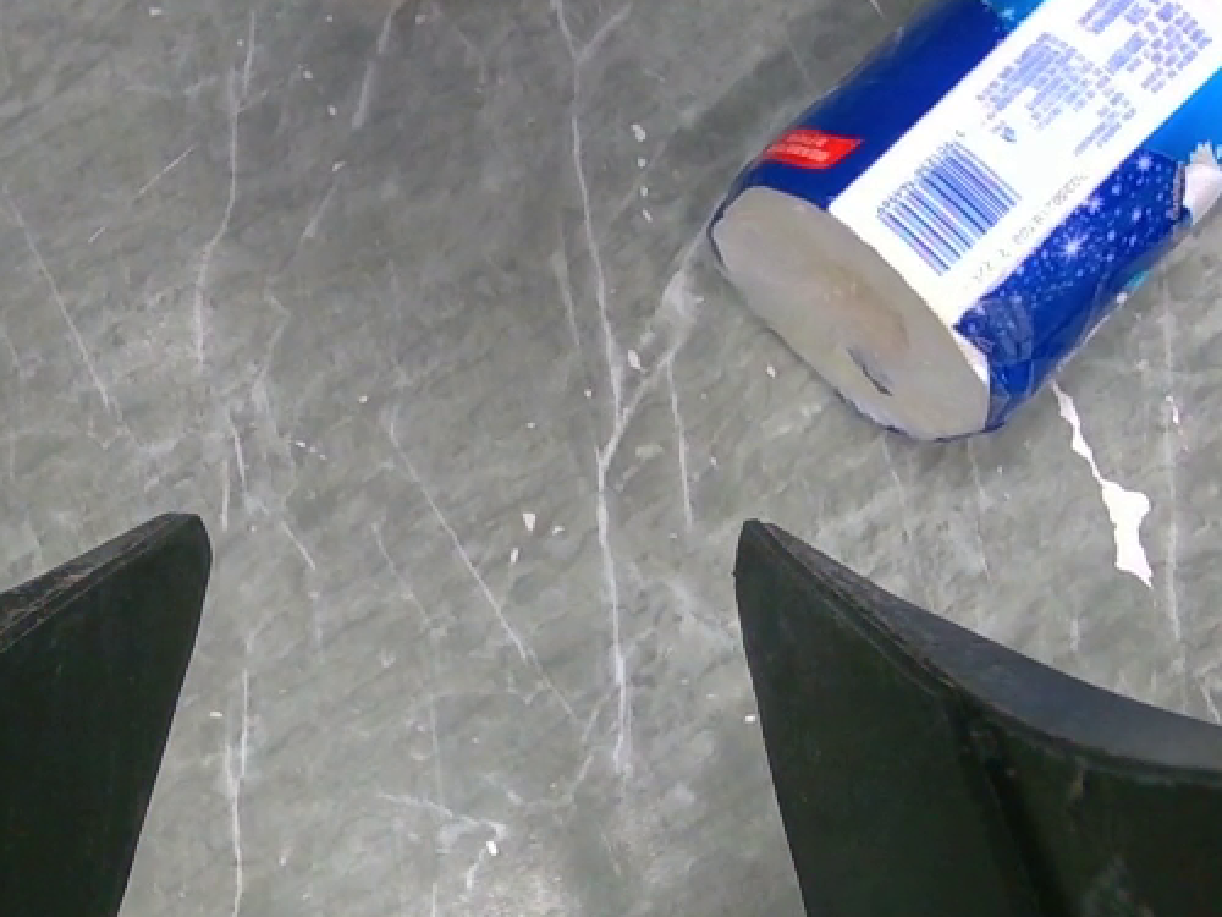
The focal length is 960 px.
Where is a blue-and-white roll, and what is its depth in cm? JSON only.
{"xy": [988, 184], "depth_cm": 23.8}
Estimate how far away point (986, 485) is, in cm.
33.8
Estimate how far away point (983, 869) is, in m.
0.080
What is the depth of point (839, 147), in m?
0.249
